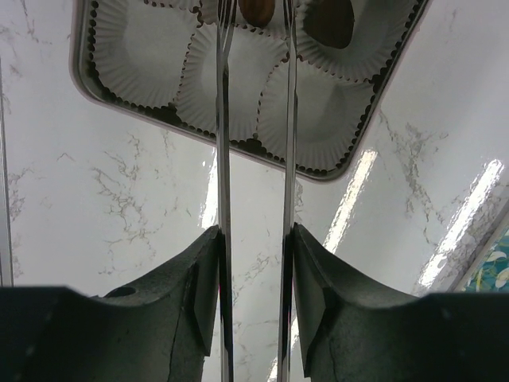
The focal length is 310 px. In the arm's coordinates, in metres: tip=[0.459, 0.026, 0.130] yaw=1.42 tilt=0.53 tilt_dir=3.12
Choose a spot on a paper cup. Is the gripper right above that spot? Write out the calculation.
Paper cup: pixel (141, 40)
Where the gripper would land: (268, 166)
Error right in the image ≈ -0.090 m
Error up in the image ≈ 0.095 m
Image right, in the arm's axes = (cos(yaw), sin(yaw)) = (cos(1.42), sin(1.42)) = (0.150, 0.989)
Image up, in the arm's axes = (-sin(yaw), cos(yaw)) = (-0.989, 0.150)
Move = error right · image right + error up · image up = -0.090 · (0.150, 0.989) + 0.095 · (-0.989, 0.150) = (-0.107, -0.075) m
Goal = tip + move = (0.459, 0.026) + (-0.107, -0.075) = (0.352, -0.049) m
Distance to move = √((-0.107)² + (-0.075)²) = 0.131 m
Lined up (within 0.02 m)? 0.131 ≥ 0.02, so no
